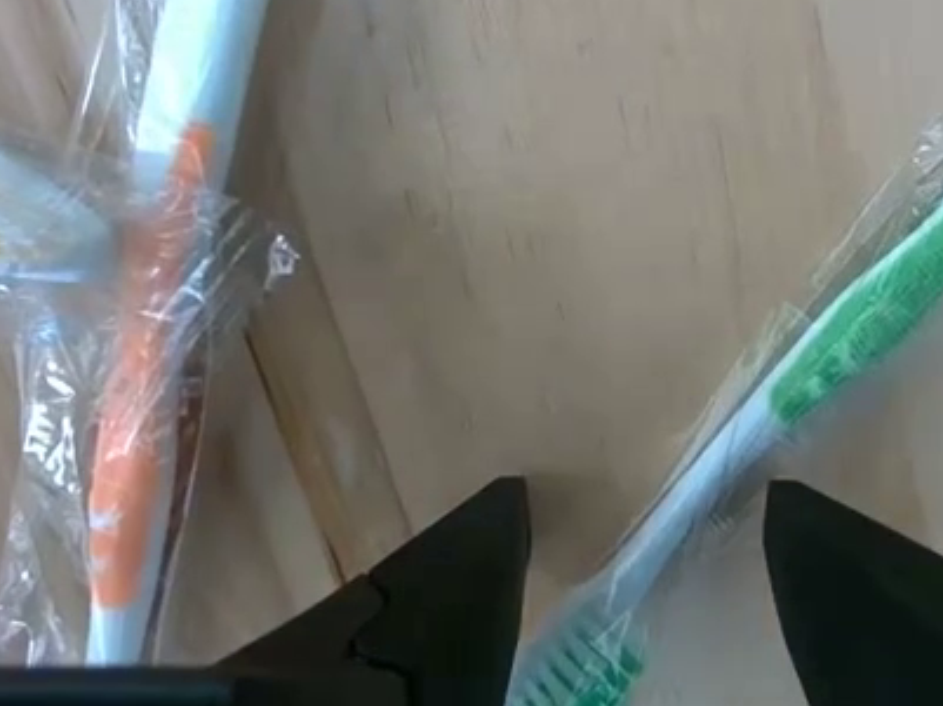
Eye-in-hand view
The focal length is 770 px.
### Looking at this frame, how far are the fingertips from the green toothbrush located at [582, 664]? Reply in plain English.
Measured from the fingertips, the green toothbrush located at [582, 664] is 2.1 centimetres away.

